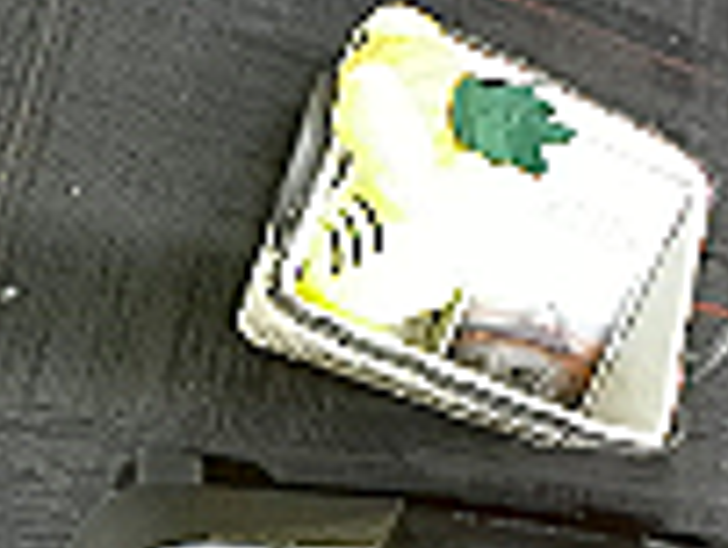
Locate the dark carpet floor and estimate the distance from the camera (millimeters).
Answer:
(10, 219), 584 millimeters

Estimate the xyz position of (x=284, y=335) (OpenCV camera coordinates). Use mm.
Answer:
(-67, 52, 546)

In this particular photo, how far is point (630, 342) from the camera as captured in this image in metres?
0.641

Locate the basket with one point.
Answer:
(500, 241)

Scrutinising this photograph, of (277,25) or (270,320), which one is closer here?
(270,320)

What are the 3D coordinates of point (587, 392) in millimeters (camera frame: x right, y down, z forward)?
(230, 123, 657)

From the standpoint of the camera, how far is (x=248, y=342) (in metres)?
0.633

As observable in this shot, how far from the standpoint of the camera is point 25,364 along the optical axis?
0.566m

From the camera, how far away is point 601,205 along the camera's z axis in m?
0.629

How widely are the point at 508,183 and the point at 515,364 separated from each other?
0.209m

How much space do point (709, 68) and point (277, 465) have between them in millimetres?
792

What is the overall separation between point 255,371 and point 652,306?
396 mm

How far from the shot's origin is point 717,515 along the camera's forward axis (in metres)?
0.784

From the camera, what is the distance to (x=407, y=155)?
1.427 feet

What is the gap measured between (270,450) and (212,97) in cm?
35.9

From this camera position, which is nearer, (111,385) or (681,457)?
(111,385)

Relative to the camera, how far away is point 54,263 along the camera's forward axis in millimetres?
589

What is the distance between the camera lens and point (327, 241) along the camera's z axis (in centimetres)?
50.6
